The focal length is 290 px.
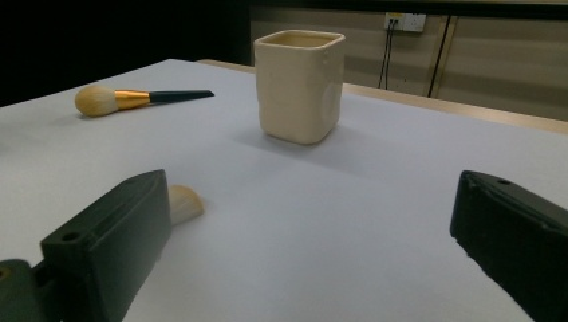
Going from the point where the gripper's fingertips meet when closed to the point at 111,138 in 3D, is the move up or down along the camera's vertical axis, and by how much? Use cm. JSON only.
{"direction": "up", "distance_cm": 3.3}

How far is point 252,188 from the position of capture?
0.274 m

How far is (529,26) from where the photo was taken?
43.68 inches

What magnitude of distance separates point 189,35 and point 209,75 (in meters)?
0.801

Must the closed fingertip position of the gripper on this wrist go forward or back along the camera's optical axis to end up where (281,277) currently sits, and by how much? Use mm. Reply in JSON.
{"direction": "forward", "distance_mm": 82}

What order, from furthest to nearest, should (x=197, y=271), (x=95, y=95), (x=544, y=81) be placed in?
(x=544, y=81) > (x=95, y=95) > (x=197, y=271)

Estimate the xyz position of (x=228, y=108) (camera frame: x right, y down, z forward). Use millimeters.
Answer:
(-82, -78, 434)

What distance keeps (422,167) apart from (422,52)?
1269 millimetres

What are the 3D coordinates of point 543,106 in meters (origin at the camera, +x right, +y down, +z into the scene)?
(1.082, -0.222, 1.203)

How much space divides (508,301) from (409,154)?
16.6 centimetres

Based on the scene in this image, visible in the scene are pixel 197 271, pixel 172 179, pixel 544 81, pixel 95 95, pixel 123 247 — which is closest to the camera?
pixel 123 247

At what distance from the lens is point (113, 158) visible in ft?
1.065

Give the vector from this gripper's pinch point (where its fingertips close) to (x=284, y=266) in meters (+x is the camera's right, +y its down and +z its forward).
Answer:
(-0.008, 0.067, 0.089)

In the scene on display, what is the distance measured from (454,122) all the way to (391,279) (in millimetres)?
267

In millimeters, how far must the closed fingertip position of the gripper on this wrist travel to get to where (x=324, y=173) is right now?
180

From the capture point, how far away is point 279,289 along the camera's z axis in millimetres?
187

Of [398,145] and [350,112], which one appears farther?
[350,112]

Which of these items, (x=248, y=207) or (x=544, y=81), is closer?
(x=248, y=207)

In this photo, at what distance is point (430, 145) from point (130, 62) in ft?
3.554

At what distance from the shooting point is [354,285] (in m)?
0.187

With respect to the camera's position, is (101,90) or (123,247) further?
(101,90)

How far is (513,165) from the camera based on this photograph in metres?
0.291

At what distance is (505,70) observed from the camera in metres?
1.215

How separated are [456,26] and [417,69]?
228 millimetres

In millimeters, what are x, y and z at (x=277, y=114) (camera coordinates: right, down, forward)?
(-6, -50, 324)

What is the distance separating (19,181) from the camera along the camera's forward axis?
0.293 metres

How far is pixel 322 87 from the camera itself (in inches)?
11.63
